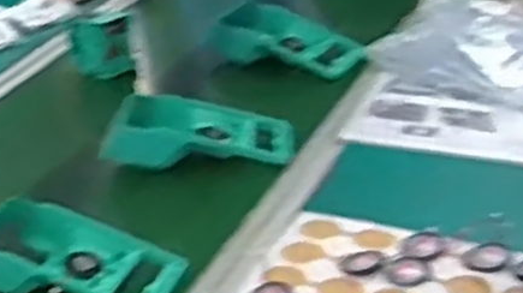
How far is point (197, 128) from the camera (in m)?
0.94
